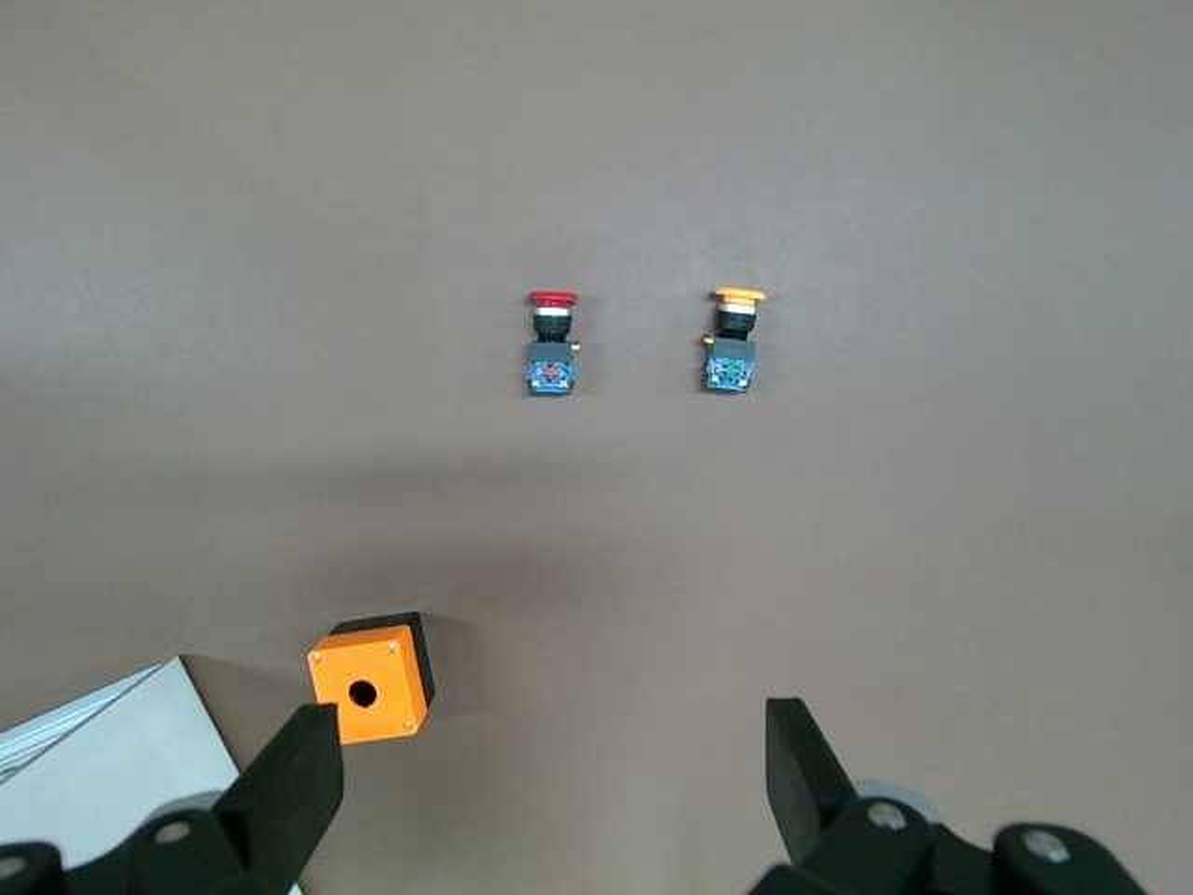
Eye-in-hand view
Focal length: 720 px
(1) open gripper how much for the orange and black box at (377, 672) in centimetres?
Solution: 8.9 cm
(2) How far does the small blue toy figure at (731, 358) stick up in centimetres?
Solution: 2.9 cm
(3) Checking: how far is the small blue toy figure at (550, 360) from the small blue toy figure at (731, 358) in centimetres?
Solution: 13.6 cm
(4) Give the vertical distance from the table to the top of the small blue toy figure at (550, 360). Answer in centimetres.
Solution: 2.9 cm
